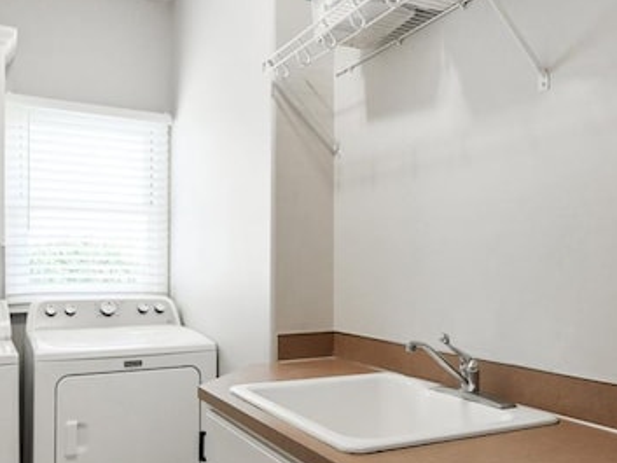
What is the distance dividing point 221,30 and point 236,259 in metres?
1.04

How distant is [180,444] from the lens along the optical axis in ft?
7.80

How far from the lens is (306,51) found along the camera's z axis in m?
2.07

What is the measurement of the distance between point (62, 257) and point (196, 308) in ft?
2.62

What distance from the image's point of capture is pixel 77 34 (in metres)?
3.12

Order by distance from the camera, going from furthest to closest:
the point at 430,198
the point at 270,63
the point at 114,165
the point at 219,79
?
the point at 114,165, the point at 219,79, the point at 270,63, the point at 430,198

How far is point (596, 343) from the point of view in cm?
122

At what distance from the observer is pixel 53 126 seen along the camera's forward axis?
9.87 ft

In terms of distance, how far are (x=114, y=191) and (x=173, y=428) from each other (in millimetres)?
1390

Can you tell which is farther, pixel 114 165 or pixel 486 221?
pixel 114 165

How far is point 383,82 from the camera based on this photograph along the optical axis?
192 centimetres

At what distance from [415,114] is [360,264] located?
536 mm

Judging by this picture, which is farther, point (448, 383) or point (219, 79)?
point (219, 79)

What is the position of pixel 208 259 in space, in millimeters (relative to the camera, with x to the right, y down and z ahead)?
(-465, 133, 2667)

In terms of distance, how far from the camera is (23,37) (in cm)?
298

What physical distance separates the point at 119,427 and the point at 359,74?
164 centimetres

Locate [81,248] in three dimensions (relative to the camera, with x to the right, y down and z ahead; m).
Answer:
(-1.21, 0.10, 3.04)

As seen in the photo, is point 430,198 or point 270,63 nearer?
point 430,198

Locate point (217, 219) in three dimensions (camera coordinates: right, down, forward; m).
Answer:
(-0.41, -0.05, 2.57)

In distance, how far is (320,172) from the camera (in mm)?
2148

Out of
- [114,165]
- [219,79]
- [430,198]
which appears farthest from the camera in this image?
[114,165]

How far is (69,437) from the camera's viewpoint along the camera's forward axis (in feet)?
7.12

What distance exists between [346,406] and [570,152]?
881 millimetres
